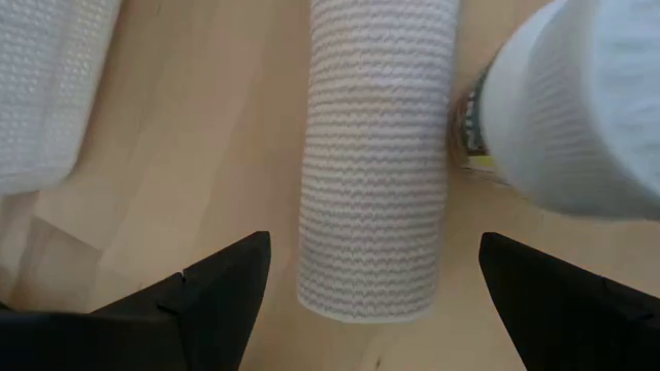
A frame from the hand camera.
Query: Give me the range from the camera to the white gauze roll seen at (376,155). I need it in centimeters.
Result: approximately 10.8 cm
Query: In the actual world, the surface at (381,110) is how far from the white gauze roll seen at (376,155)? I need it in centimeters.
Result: approximately 1.4 cm
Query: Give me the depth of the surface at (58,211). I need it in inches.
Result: approximately 7.1 in
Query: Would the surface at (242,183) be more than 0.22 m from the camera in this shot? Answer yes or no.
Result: no
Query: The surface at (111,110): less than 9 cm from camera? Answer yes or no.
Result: no
